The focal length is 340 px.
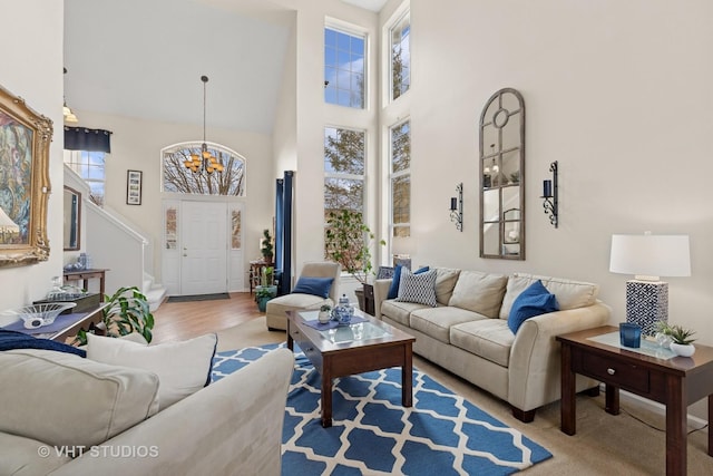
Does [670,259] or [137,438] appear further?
[670,259]

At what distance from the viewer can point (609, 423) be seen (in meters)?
2.13

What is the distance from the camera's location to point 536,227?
312 cm

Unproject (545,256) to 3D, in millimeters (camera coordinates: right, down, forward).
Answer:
(1710, 172, 3037)

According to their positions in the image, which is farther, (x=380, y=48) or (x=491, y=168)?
(x=380, y=48)

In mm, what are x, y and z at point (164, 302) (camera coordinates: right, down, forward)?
(-3481, 1170, 6074)

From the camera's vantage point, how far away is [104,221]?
516cm

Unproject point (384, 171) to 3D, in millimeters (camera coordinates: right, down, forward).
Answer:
(490, -1153, 5785)

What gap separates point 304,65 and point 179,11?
2169 mm

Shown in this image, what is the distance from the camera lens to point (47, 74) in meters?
2.71

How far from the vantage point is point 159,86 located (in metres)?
6.21

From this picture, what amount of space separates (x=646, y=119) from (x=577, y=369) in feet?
5.87

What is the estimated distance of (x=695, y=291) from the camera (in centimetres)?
213

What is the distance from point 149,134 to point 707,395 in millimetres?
8269

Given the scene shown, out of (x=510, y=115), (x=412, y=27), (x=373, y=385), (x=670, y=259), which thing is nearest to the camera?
(x=670, y=259)

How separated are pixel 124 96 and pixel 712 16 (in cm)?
782

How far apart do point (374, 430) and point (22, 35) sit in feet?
11.8

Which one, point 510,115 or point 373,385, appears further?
point 510,115

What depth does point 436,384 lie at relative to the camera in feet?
8.82

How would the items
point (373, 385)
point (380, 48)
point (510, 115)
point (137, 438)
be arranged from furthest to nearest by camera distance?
point (380, 48) → point (510, 115) → point (373, 385) → point (137, 438)

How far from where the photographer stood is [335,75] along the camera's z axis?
573cm

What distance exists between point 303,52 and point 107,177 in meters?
4.40

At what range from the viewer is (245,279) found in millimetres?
7426
